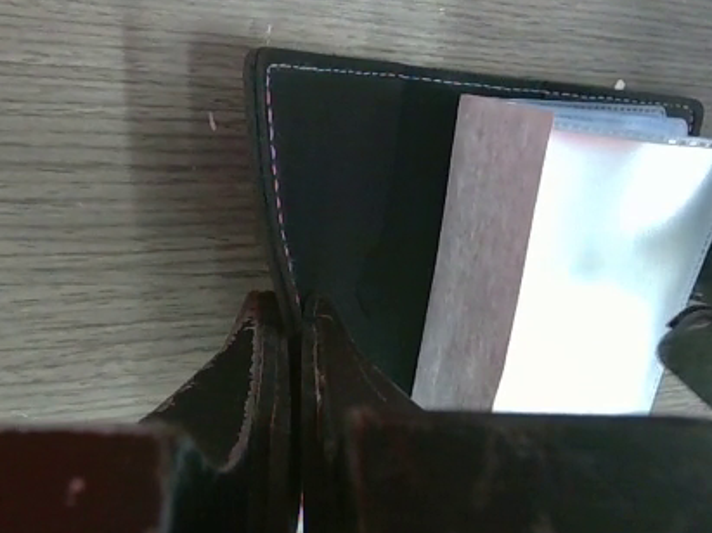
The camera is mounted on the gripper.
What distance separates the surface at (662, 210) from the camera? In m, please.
0.151 meters.
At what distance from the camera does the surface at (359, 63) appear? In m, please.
0.151 meters.
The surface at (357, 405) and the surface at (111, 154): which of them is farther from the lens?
The surface at (111, 154).
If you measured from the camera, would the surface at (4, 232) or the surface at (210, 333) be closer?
The surface at (4, 232).
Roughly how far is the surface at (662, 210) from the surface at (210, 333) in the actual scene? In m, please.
0.105 meters.
